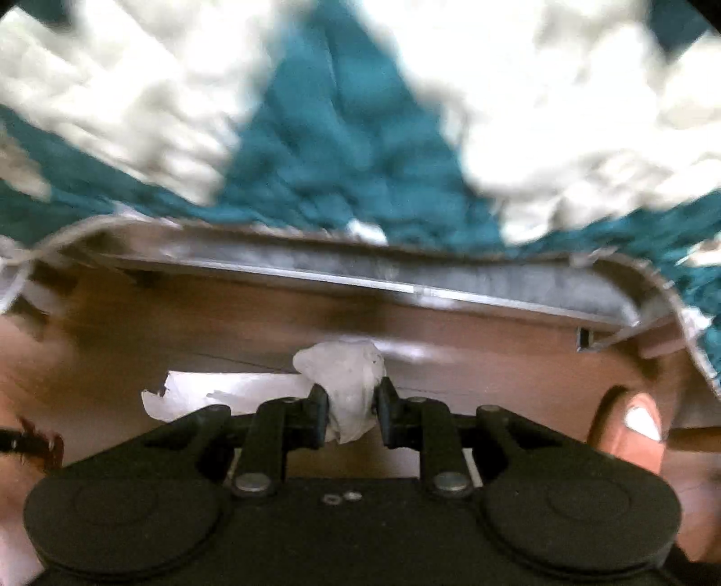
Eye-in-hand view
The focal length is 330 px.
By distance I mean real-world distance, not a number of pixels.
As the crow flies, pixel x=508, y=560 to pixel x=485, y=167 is 11 centimetres.
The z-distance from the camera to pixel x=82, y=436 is 32 centimetres.
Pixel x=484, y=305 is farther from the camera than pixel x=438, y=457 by 20 centimetres.
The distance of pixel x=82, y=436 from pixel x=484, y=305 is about 52 centimetres.
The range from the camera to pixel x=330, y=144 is 10 centimetres.
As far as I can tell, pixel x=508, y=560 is 4 centimetres from the camera.
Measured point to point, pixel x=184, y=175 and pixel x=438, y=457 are 14 centimetres apart.
